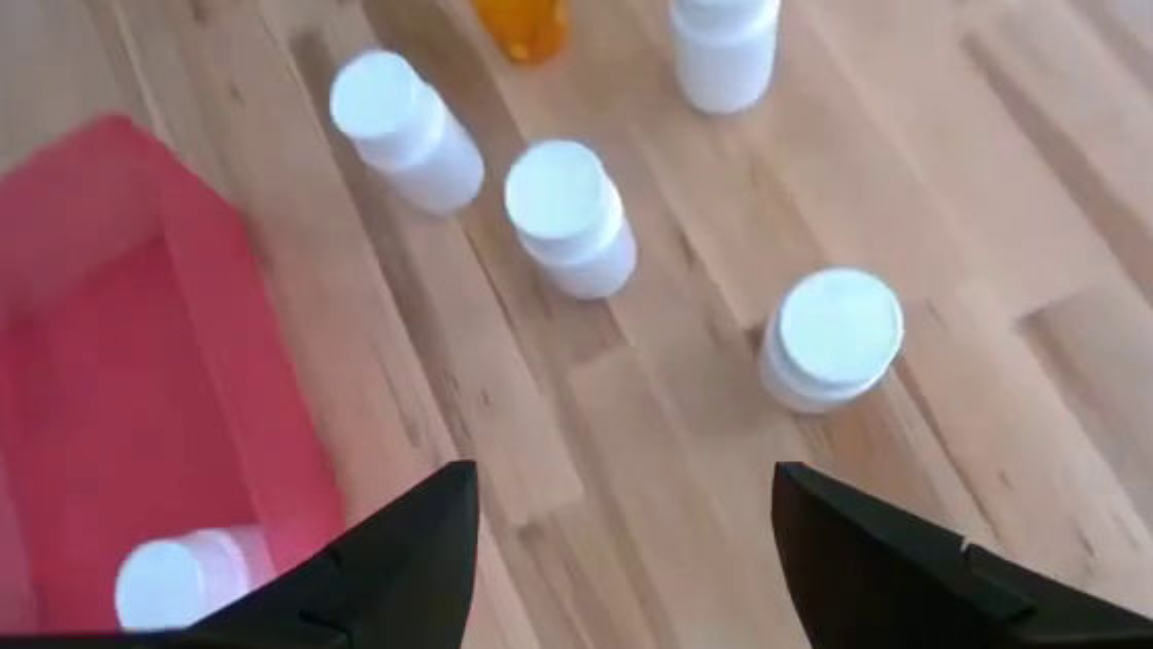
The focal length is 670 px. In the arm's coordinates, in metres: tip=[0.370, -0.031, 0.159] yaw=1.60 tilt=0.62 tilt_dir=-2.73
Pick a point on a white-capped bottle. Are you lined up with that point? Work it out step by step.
White-capped bottle: at (392, 116)
Where the gripper would land if lowered vertically: (705, 502)
Offset right in the picture ≈ -0.102 m
Offset up in the picture ≈ 0.139 m
Picture right, in the arm's axes = (cos(yaw), sin(yaw)) = (cos(1.60), sin(1.60)) = (-0.029, 1.000)
Picture up, in the arm's axes = (-sin(yaw), cos(yaw)) = (-1.000, -0.029)
Move = offset right × picture right + offset up × picture up = -0.102 × (-0.029, 1.000) + 0.139 × (-1.000, -0.029) = (-0.136, -0.106) m
New position = tip + move = (0.370, -0.031) + (-0.136, -0.106) = (0.234, -0.137) m
Length of the move = √((-0.136)² + (-0.106)²) = 0.172 m
Lined up (within 0.02 m)? 0.172 ≥ 0.02, so no
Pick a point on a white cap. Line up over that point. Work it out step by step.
White cap: at (841, 312)
Where the gripper would land if lowered vertically: (705, 502)
Offset right in the picture ≈ 0.048 m
Offset up in the picture ≈ 0.055 m
Picture right, in the arm's axes = (cos(yaw), sin(yaw)) = (cos(1.60), sin(1.60)) = (-0.029, 1.000)
Picture up, in the arm's axes = (-sin(yaw), cos(yaw)) = (-1.000, -0.029)
Move = offset right × picture right + offset up × picture up = 0.048 × (-0.029, 1.000) + 0.055 × (-1.000, -0.029) = (-0.056, 0.046) m
New position = tip + move = (0.370, -0.031) + (-0.056, 0.046) = (0.314, 0.015) m
Length of the move = √((-0.056)² + 0.046²) = 0.072 m
Lined up already (within 0.02 m)? 0.072 ≥ 0.02, so no
